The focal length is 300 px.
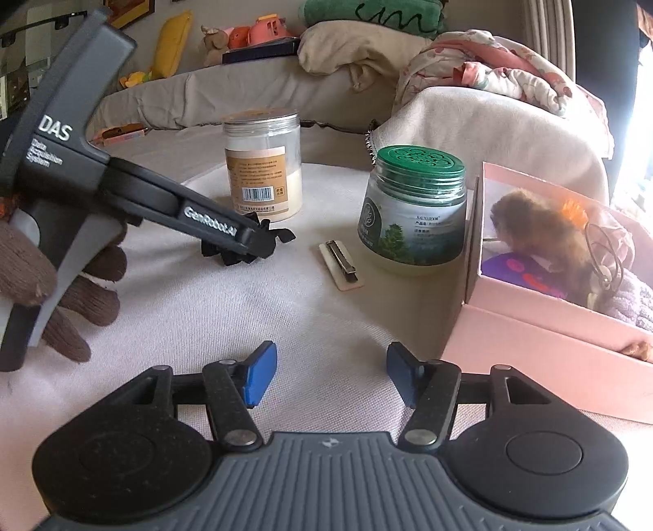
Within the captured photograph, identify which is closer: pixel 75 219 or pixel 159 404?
pixel 159 404

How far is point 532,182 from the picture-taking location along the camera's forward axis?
235mm

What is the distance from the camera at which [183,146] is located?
832mm

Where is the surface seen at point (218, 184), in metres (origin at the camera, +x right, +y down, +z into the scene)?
(-0.147, -0.118, 0.372)

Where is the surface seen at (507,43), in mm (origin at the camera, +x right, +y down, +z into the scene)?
(340, -440, 380)

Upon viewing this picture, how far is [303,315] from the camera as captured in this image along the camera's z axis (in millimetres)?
193

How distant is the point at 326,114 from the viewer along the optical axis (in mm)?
940

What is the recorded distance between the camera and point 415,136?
0.348 meters

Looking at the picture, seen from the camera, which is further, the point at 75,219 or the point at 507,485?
the point at 75,219

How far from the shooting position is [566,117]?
334 mm

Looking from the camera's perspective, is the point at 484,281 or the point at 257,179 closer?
the point at 484,281

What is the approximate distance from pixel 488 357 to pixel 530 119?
31.0cm

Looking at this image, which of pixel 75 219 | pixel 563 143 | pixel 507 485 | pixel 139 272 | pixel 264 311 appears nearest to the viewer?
pixel 507 485

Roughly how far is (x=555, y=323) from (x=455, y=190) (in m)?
0.112

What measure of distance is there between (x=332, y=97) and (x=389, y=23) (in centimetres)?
32.8

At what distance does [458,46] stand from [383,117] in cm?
42.4

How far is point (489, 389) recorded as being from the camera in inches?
2.98

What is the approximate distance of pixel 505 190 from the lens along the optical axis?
9.79 inches

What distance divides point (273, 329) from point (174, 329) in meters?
0.068

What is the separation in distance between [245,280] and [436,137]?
0.289 m

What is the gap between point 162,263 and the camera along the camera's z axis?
0.238 meters

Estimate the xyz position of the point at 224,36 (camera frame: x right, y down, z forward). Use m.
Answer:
(-0.484, -1.082, 1.015)

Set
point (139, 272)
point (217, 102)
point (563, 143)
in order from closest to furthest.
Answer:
point (139, 272)
point (563, 143)
point (217, 102)
